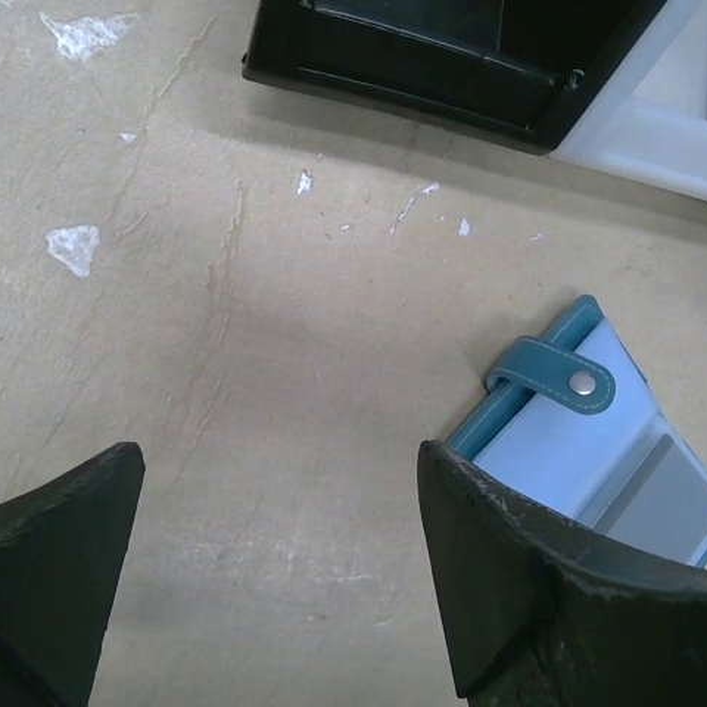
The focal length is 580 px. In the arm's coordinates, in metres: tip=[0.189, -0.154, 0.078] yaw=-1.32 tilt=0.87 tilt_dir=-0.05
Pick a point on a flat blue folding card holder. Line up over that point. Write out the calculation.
Flat blue folding card holder: at (598, 458)
Going straight down, the gripper lands at: (226, 423)
Offset right in the picture ≈ 0.165 m
Offset up in the picture ≈ -0.022 m
Picture right, in the arm's axes = (cos(yaw), sin(yaw)) = (cos(-1.32), sin(-1.32)) = (0.248, -0.969)
Picture up, in the arm's axes = (-sin(yaw), cos(yaw)) = (0.969, 0.248)
Move = offset right × picture right + offset up × picture up = 0.165 × (0.248, -0.969) + (-0.022) × (0.969, 0.248) = (0.020, -0.165) m
New position = tip + move = (0.189, -0.154) + (0.020, -0.165) = (0.209, -0.319) m
Length of the move = √(0.020² + (-0.165)²) = 0.166 m
Lined up before the move (within 0.02 m)? 0.166 ≥ 0.02, so no
